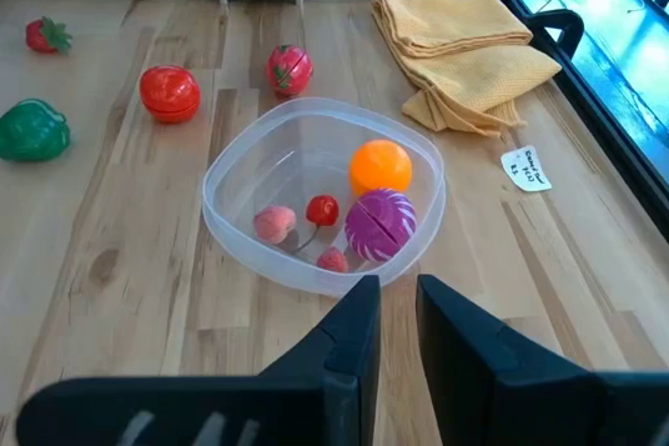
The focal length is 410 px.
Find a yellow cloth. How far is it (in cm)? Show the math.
Position in the image: (458, 39)
Edge pixels: (401, 66), (558, 66)
Size in pixels = 558 - 401 = 157 px
True size ~ 19.6 cm
Distance from the camera = focal length * true size / size in pixels = 410 * 19.6 / 157 = 51.2 cm
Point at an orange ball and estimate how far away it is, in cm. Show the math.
Position in the image: (380, 169)
Edge pixels: (350, 169), (411, 164)
Size in pixels = sqrt((411 - 350)**2 + (169 - 164)**2) = 61 px
True size ~ 5.2 cm
Distance from the camera = focal length * true size / size in pixels = 410 * 5.2 / 61 = 35.0 cm
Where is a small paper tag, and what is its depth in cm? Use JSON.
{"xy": [519, 160], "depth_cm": 41.7}
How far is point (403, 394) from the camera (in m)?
0.27
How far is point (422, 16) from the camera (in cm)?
56.0
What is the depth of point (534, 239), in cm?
35.7
